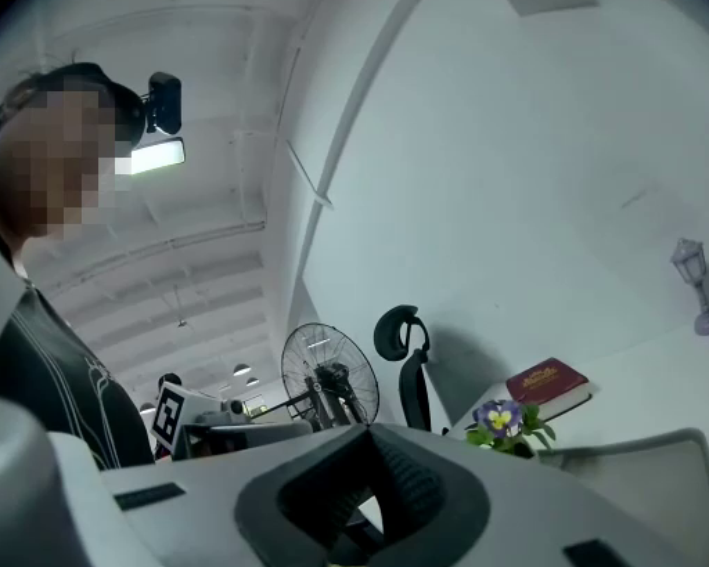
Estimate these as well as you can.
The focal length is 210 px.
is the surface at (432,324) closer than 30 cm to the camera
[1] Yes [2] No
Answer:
2
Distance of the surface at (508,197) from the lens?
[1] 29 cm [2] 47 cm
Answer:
2
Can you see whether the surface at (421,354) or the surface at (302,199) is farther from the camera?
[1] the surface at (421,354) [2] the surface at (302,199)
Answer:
2
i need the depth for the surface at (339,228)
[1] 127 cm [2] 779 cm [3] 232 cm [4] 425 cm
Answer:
1
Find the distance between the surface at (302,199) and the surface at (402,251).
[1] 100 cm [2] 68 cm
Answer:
1
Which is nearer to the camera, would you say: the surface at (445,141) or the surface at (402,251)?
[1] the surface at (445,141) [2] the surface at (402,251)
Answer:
1
